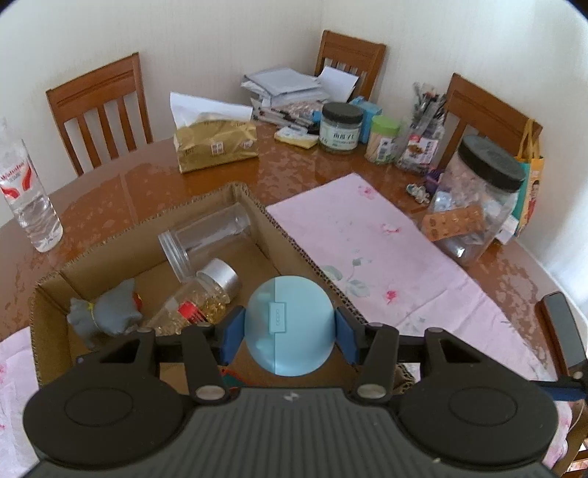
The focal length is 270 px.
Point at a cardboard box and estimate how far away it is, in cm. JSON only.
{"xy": [154, 220], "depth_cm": 24.1}
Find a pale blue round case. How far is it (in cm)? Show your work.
Position in the image: (290, 323)
Edges: (289, 275), (289, 377)
Size in pixels = 377 − 275 = 102 px
True size ≈ 5.5 cm
Depth = focal length × true size ÷ size in pixels = 270 × 5.5 ÷ 102 = 14.6 cm
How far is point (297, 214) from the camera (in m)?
0.351
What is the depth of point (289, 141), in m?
0.472
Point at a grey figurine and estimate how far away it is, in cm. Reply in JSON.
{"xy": [106, 316], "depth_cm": 19.0}
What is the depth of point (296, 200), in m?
0.369
